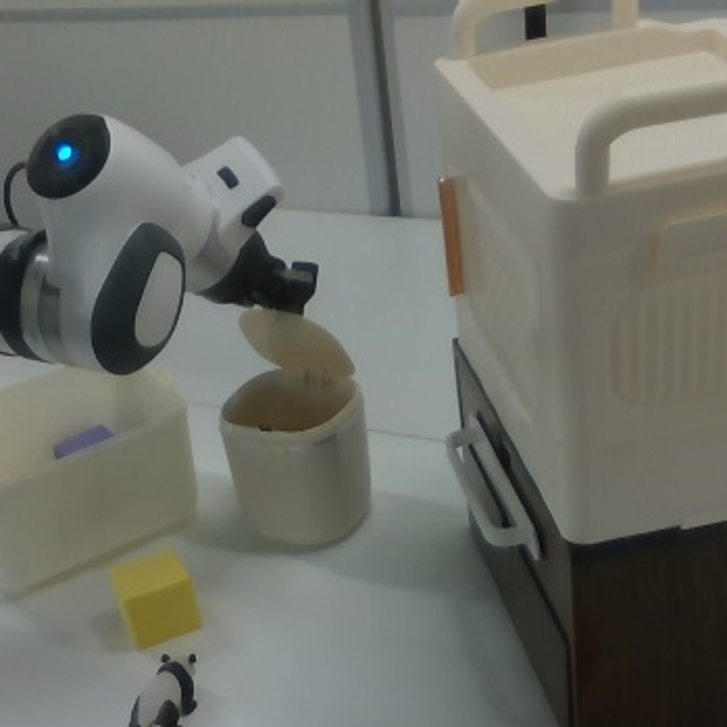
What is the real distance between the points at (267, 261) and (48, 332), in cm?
23.2
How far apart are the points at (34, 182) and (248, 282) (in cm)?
22.6
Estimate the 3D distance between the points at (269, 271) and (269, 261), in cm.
0.9
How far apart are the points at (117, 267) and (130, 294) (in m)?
0.021
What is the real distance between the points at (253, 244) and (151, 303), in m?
0.167
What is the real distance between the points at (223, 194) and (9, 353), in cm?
20.9
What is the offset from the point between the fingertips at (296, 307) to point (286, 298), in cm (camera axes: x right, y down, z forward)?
-0.8, 0.0, -4.9
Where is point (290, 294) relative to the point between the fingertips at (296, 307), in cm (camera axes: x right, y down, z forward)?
-0.3, -0.3, -5.8
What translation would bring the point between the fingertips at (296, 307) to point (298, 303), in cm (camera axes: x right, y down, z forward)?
0.4, 0.5, -6.0
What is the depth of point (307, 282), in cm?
110.3
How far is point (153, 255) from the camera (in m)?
0.912
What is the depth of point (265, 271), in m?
1.080
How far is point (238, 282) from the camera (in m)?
1.059
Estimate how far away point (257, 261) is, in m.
1.065
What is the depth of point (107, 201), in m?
0.885
